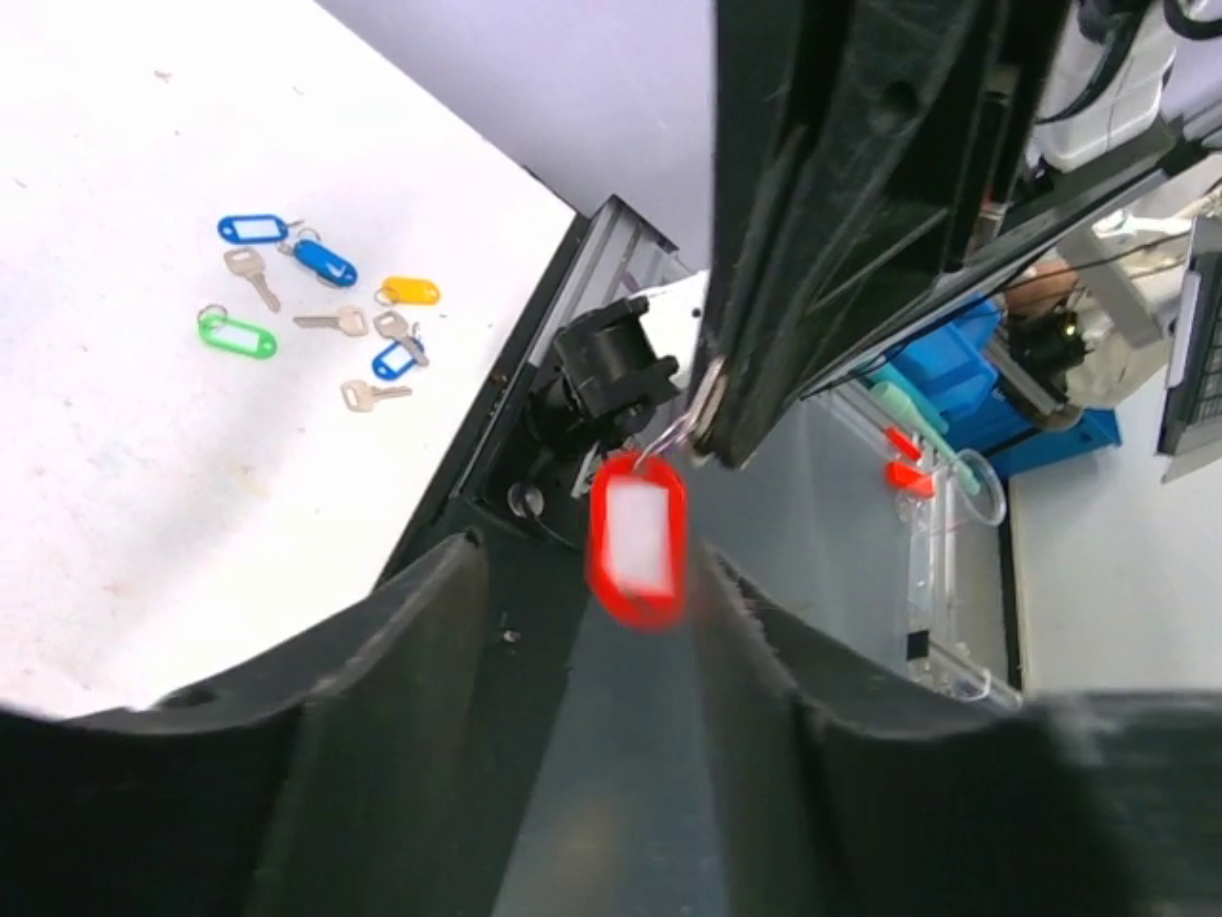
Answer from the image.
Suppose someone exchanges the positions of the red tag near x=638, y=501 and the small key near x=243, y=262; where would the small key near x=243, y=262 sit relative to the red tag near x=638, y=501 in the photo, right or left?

right

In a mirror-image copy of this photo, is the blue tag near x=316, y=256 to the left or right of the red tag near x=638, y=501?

right

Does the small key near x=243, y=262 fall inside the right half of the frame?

no

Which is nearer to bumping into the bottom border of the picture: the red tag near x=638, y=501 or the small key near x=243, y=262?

the red tag

